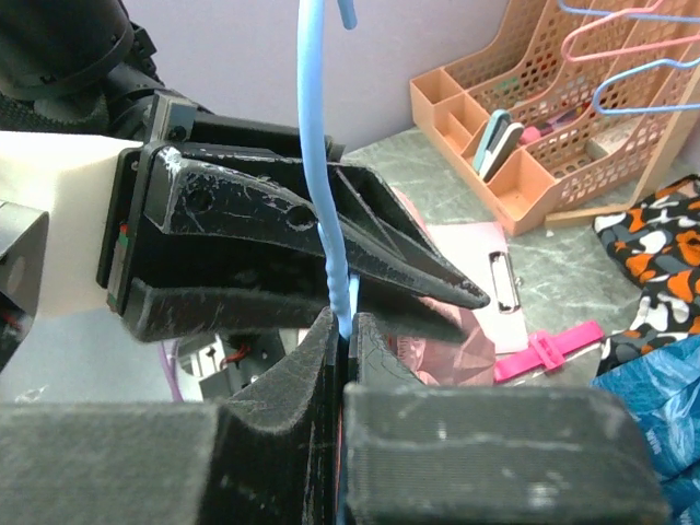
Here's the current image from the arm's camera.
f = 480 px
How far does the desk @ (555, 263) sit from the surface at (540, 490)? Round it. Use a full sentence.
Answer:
The vector from the surface at (540, 490) to the desk @ (555, 263) has a length of 71 centimetres.
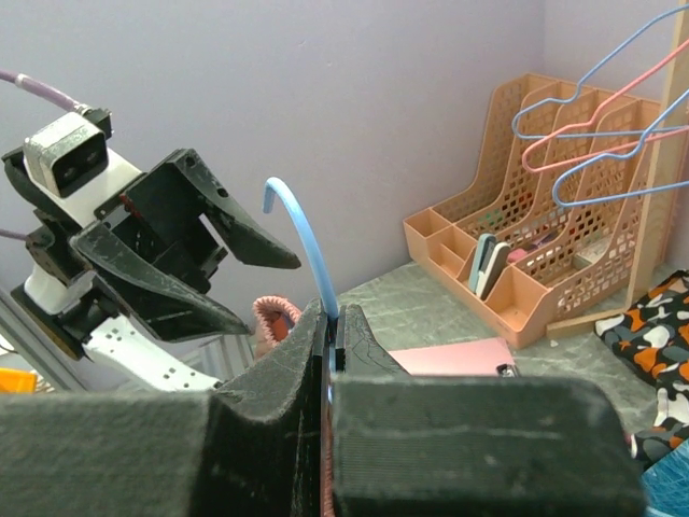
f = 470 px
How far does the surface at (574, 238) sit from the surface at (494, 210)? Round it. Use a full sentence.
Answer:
The vector from the surface at (494, 210) to the surface at (574, 238) has a length of 16 centimetres.
